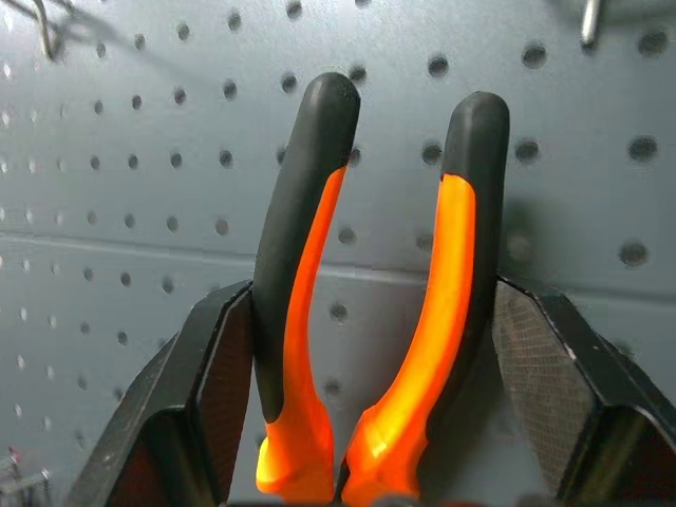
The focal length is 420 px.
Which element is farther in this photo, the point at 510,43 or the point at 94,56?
the point at 94,56

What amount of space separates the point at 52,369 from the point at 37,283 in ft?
0.141

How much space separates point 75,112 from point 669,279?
0.774ft

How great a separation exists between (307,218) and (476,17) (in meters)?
0.086

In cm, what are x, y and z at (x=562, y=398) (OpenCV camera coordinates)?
(3.8, 2.4, 6.8)

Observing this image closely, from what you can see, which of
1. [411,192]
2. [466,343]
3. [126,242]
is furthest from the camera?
[126,242]

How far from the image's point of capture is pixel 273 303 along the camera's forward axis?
8.6cm

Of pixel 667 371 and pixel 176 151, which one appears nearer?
pixel 667 371

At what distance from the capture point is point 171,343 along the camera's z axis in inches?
2.78

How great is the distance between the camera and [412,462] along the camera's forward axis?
0.098 m

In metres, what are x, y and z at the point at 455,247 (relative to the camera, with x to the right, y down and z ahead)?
(0.027, -0.002, 0.091)

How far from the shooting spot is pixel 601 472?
0.062 metres

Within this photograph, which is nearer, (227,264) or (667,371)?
(667,371)

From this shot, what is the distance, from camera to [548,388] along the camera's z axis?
7.2cm

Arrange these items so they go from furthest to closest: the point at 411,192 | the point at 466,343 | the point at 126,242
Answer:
the point at 126,242 > the point at 411,192 > the point at 466,343

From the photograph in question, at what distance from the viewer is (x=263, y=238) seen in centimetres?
8.8

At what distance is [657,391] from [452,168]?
0.055 meters

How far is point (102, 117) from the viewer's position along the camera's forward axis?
0.183 metres

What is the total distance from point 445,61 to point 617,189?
61mm

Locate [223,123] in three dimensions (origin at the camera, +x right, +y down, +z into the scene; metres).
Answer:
(-0.042, -0.050, 0.156)

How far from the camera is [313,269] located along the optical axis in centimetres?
8.8

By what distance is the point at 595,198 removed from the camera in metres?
0.110

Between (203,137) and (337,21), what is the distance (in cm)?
6.5
